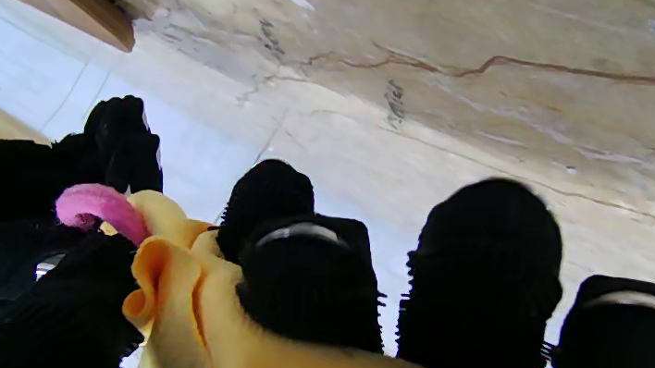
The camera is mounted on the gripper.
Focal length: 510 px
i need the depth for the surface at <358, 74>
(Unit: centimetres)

approximately 17.6 centimetres

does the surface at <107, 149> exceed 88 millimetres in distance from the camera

yep

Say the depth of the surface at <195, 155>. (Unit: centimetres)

approximately 65.0 centimetres

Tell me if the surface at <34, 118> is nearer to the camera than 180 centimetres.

yep

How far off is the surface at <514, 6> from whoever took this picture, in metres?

approximately 0.097 metres

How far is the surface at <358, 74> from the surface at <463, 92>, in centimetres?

approximately 4.5 centimetres

